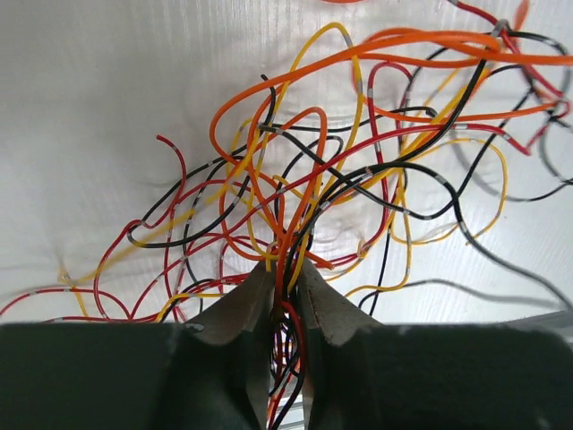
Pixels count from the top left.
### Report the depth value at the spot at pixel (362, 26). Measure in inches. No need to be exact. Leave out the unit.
5

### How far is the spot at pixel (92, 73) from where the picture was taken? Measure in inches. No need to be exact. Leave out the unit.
5

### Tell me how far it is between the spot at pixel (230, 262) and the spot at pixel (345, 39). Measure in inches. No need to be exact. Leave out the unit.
4

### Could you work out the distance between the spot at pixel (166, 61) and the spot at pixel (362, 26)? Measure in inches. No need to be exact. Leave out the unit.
3

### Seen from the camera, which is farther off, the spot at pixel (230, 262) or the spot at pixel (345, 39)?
spot at pixel (230, 262)

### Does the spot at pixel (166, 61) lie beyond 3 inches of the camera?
yes

